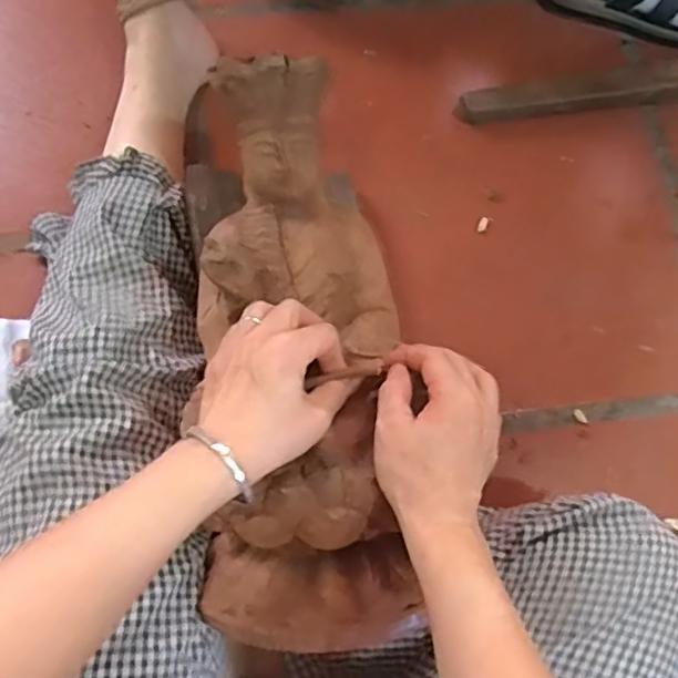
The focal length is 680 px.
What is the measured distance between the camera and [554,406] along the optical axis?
68.0 centimetres

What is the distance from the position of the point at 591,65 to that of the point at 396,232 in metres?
0.320

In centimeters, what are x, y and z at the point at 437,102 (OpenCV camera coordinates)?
(11.0, -26.6, 75.9)

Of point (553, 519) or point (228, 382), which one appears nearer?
point (228, 382)

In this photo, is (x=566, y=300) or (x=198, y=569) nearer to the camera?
(x=198, y=569)

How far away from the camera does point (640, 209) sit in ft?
2.452

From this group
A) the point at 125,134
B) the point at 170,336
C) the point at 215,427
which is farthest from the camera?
the point at 125,134

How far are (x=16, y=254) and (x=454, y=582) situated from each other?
0.556 m

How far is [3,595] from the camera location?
30.8cm

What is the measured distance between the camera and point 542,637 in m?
0.460

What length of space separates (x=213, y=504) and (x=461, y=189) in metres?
0.482

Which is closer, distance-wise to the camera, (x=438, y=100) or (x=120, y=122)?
(x=120, y=122)

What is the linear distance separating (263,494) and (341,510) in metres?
0.050

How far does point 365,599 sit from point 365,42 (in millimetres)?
606

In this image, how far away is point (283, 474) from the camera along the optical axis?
0.427 meters

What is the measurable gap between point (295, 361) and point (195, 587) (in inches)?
7.52

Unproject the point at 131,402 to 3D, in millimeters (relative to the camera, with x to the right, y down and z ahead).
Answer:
(-153, 47, 497)

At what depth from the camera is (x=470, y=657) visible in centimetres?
33.5

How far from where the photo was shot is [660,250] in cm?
73.7

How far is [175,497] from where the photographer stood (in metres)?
0.358

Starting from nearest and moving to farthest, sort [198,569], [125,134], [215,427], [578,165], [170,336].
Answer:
1. [215,427]
2. [198,569]
3. [170,336]
4. [125,134]
5. [578,165]

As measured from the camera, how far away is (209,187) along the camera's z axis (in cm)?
57.1

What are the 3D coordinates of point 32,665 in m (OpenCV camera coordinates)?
(-0.140, 0.149, 0.308)
